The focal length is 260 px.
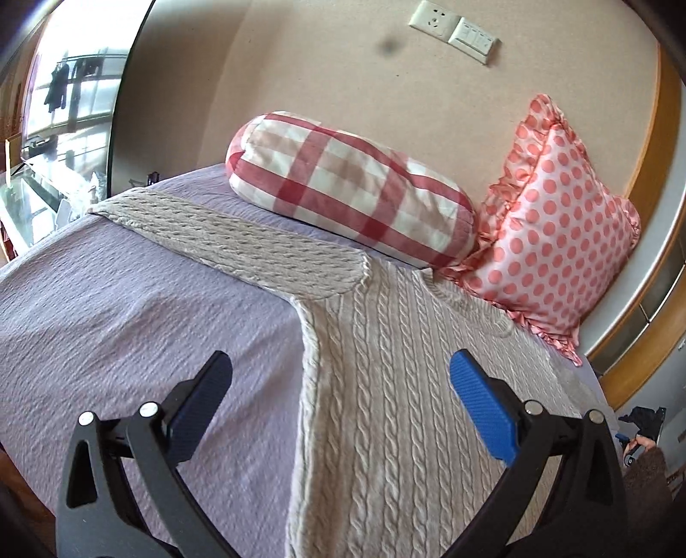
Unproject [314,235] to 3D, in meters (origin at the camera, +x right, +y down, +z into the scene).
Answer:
(-0.041, -0.070, 0.385)

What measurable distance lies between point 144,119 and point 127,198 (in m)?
0.483

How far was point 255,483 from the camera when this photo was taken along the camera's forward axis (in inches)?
4.83

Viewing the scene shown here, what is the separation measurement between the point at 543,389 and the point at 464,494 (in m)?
0.282

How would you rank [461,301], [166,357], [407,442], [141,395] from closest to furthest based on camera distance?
[141,395] → [166,357] → [407,442] → [461,301]

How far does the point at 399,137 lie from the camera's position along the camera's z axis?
1.514 feet

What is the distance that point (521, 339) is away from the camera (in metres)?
0.409

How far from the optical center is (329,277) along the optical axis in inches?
12.24

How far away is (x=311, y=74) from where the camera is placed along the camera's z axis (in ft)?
1.344

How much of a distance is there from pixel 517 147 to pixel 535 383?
1.385 ft

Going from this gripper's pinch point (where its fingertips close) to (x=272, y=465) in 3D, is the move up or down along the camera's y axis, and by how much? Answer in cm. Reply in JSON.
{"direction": "down", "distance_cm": 8.3}

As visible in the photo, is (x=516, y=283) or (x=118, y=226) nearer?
(x=118, y=226)

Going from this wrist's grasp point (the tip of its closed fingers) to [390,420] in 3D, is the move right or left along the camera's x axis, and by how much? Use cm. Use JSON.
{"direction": "right", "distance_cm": 4.1}

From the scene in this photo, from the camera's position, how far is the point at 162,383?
14.1 centimetres

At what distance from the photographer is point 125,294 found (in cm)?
17.4

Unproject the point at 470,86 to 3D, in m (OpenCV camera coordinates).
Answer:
(0.256, -0.390, 0.368)

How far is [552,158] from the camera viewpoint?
0.336 meters

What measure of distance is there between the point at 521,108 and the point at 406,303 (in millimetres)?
485

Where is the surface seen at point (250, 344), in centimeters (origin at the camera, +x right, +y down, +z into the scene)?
(-7.4, 5.0, 20.1)

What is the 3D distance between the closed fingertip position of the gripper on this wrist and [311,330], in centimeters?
10.2

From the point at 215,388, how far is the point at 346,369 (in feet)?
0.464

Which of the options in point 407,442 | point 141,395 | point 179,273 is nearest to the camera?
point 141,395

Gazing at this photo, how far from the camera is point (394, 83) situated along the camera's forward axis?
399mm

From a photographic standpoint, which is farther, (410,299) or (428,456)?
(410,299)

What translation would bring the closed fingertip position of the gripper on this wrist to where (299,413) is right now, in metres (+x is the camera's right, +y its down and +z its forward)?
(-0.029, 0.058, 0.040)

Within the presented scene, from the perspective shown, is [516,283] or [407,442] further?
[516,283]

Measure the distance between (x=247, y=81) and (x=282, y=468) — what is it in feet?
2.147
